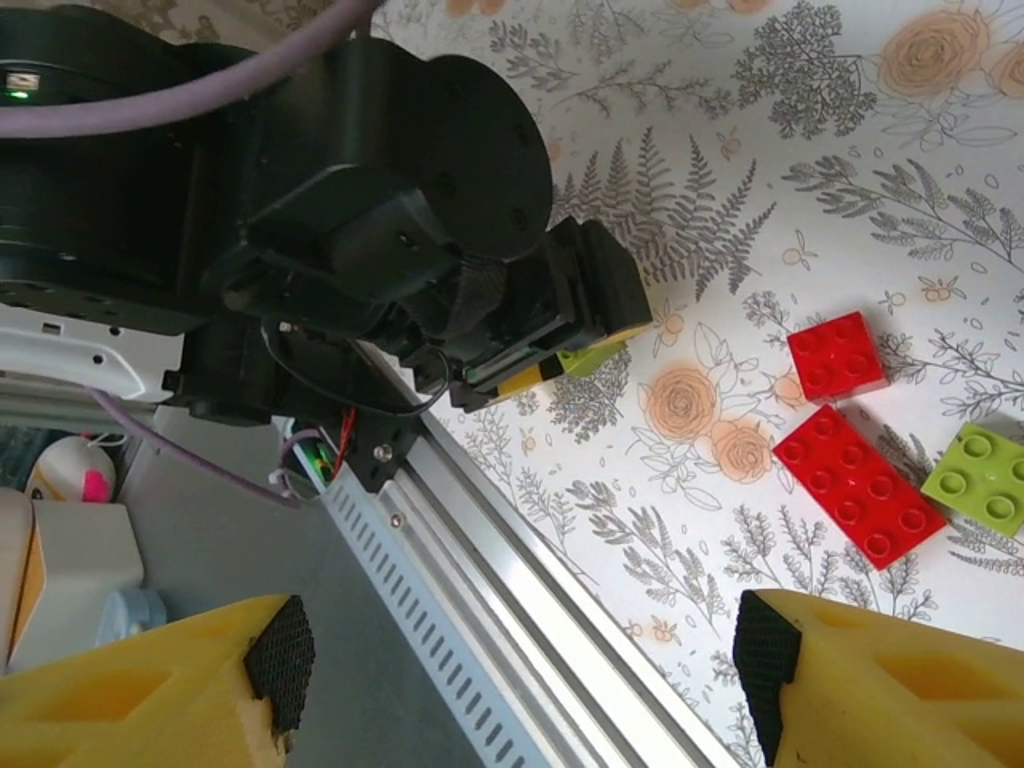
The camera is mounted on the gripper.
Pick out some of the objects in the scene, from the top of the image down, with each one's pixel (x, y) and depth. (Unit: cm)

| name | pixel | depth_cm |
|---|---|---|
| red toy brick | [837, 357] | 26.5 |
| green toy brick | [980, 476] | 22.8 |
| red toy brick | [860, 490] | 25.1 |
| white box | [80, 554] | 67.2 |

